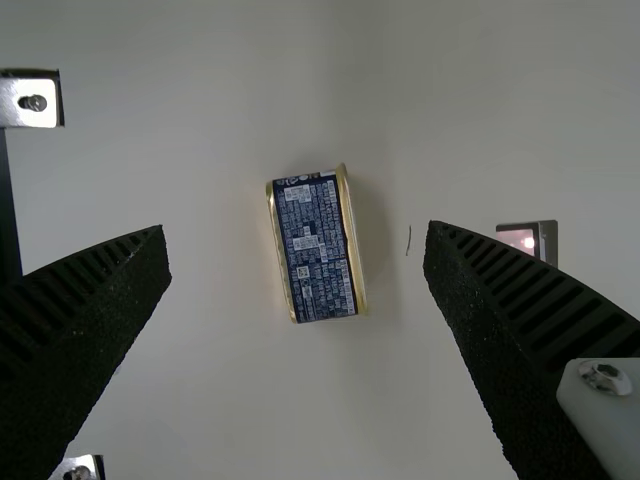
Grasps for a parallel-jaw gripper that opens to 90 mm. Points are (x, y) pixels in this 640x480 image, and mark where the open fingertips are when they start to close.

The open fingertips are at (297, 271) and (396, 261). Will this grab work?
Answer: No

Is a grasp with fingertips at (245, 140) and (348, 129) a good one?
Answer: No

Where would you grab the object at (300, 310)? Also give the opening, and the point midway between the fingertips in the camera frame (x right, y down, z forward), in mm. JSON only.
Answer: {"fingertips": [[261, 250], [366, 233]], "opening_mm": 72, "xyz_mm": [-4, 2, 266]}

